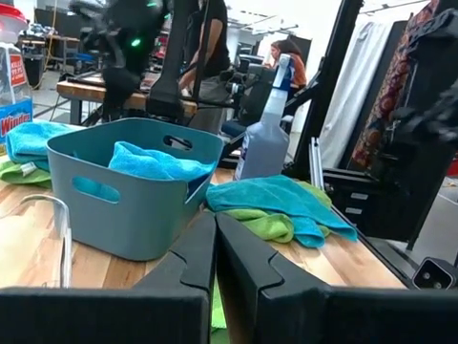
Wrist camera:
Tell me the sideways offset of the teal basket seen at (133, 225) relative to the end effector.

78 millimeters left

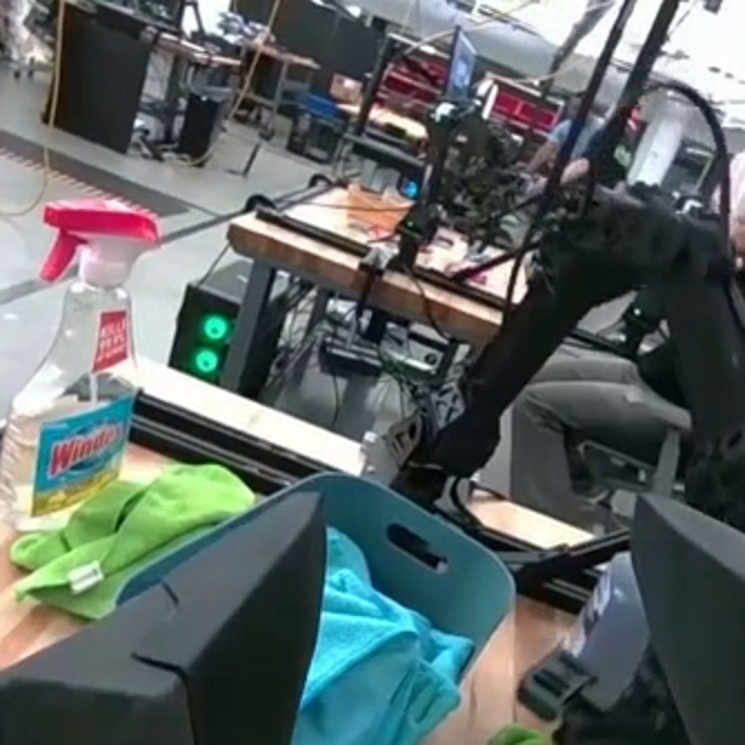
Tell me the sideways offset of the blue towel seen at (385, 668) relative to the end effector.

33 millimeters left

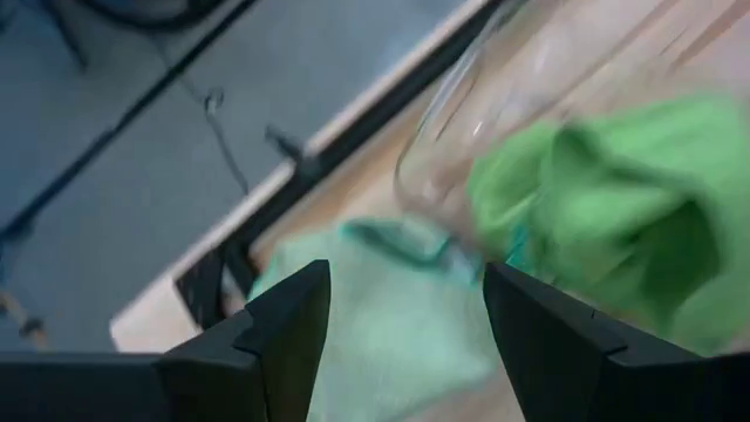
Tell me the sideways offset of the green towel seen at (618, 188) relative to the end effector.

127 millimeters right

